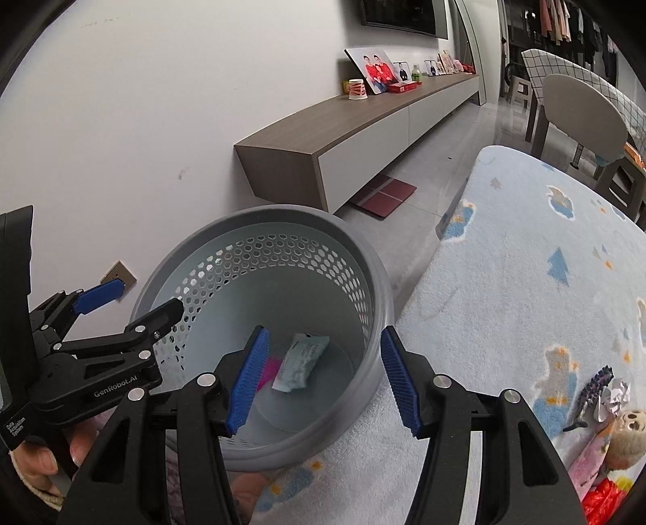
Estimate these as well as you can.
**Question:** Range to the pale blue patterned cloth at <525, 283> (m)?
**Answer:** 0.181 m

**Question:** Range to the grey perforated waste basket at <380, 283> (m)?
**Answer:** 0.186 m

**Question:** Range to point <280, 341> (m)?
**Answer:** 0.426 m

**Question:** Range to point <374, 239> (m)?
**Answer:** 0.845 m

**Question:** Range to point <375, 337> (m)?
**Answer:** 0.160 m

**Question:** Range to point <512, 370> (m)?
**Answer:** 0.141 m

